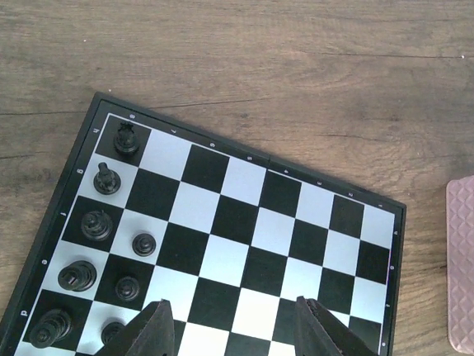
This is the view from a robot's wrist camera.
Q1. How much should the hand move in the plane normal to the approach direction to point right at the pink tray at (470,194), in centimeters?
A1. Right by 22.9 centimeters, then down by 5.3 centimeters

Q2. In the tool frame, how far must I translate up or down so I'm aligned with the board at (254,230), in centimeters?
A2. Down by 5.4 centimeters

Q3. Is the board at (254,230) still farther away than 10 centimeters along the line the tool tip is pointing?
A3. Yes

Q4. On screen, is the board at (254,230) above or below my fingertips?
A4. Above

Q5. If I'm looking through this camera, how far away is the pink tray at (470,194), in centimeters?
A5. Around 30.9 centimeters

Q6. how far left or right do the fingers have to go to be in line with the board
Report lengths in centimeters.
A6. Right by 1.6 centimeters

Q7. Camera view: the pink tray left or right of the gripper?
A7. Right

